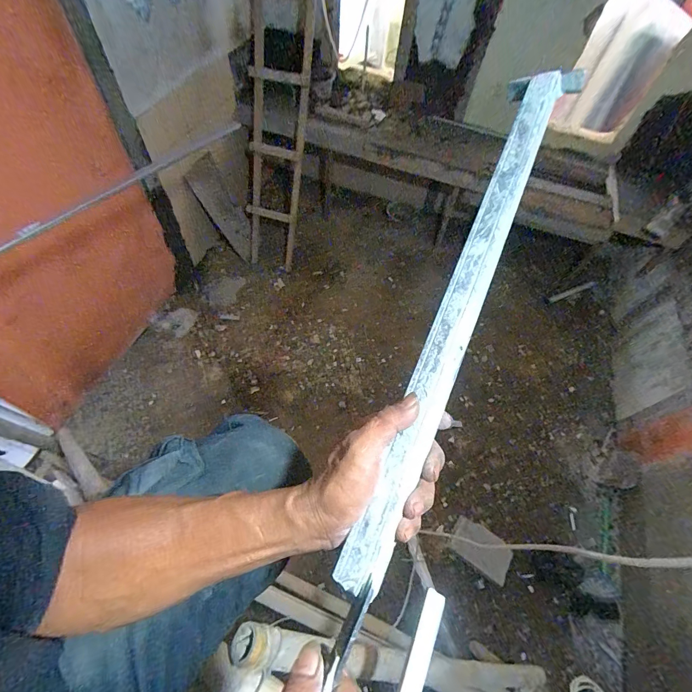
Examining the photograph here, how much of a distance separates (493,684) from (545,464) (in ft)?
4.619

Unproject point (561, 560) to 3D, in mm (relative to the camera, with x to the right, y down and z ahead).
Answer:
(1138, 1132, 1894)

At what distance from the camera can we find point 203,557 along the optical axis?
26.8 centimetres

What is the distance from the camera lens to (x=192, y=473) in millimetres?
344

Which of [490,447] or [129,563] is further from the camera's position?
[490,447]

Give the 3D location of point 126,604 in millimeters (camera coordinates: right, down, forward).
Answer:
(-159, 187, 260)

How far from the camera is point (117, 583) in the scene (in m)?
0.259

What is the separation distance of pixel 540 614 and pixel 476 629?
1.096ft

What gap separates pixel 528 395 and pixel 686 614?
132.7cm

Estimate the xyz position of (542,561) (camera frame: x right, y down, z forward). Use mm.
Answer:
(1050, 1156, 1923)

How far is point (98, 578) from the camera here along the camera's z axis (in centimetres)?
25.8

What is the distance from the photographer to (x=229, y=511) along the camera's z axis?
277 millimetres

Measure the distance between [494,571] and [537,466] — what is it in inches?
27.11

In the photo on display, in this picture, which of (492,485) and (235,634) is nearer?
(235,634)

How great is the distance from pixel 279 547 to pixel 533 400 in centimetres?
271.9

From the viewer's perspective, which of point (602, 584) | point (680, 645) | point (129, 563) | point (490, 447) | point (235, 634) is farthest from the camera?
point (490, 447)

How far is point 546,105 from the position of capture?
0.380 meters

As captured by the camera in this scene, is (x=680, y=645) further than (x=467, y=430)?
No

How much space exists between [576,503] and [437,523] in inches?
33.10

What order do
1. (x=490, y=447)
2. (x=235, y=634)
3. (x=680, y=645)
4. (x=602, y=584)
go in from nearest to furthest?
(x=235, y=634) → (x=680, y=645) → (x=602, y=584) → (x=490, y=447)

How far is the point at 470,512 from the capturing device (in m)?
2.119

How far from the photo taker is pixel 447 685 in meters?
1.182

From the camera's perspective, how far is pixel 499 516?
2.052 meters
